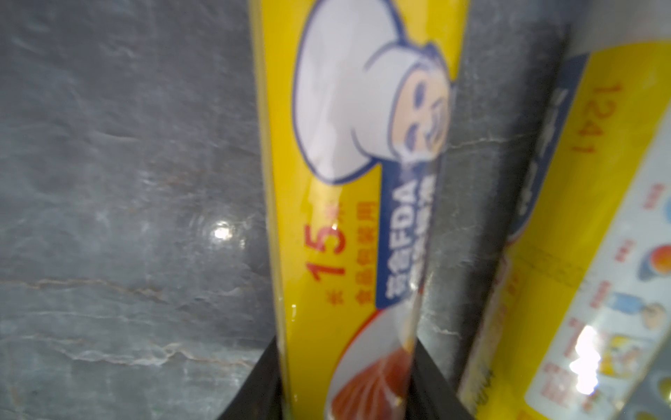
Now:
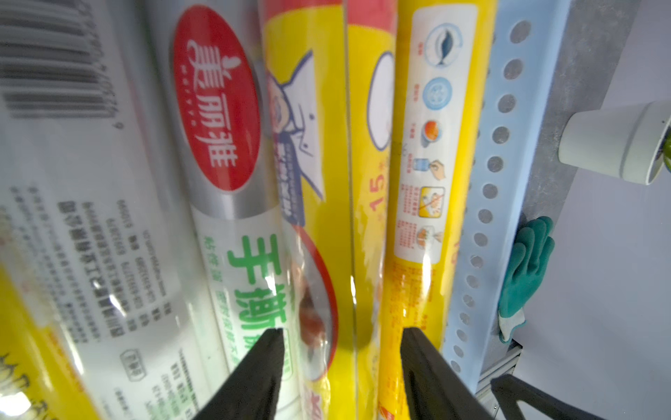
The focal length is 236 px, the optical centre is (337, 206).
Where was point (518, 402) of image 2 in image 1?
out of view
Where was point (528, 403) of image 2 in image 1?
out of view
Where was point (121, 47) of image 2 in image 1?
out of view
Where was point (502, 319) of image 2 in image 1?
out of view
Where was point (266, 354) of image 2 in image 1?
on the gripper
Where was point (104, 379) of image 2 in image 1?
out of view
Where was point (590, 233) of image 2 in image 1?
out of view
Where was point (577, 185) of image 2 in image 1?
out of view
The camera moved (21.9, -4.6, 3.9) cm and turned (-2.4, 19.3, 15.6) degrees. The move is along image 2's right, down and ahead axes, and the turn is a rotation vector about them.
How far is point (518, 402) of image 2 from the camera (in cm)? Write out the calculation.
In image 1: out of view, so can't triangulate
Depth: about 14.6 cm
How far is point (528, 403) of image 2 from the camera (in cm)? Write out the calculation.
In image 1: out of view, so can't triangulate
Depth: about 14.0 cm
